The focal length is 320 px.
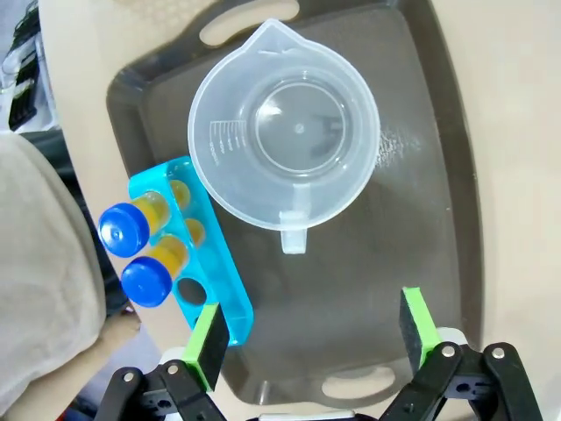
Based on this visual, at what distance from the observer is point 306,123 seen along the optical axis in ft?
0.828

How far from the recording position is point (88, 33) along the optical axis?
25.2 cm

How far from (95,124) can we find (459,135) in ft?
1.126

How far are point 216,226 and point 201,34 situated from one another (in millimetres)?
168

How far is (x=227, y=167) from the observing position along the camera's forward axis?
179mm

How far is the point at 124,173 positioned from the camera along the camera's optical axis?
0.296m

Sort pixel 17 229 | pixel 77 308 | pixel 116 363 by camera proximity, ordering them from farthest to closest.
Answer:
pixel 116 363 > pixel 77 308 > pixel 17 229

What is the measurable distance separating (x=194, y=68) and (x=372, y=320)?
0.964 feet

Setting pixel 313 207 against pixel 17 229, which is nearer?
pixel 313 207

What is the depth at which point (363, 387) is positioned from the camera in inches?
13.41

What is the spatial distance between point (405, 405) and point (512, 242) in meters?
0.278

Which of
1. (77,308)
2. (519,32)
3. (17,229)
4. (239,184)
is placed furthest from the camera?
(77,308)

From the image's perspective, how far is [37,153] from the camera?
1.049 ft

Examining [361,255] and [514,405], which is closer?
[514,405]

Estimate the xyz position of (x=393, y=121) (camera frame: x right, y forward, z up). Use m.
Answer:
(0.090, 0.243, 0.077)

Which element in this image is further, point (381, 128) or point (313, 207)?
point (381, 128)

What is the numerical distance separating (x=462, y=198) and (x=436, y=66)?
0.369ft

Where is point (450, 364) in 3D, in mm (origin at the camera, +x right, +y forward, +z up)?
(52, 82, -46)

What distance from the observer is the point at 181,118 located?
26.6 centimetres

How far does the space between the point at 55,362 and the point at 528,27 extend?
0.655 meters

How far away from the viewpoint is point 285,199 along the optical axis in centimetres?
19.3

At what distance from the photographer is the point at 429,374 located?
0.081m

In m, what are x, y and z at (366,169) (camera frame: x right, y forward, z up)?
(0.041, 0.152, 0.022)
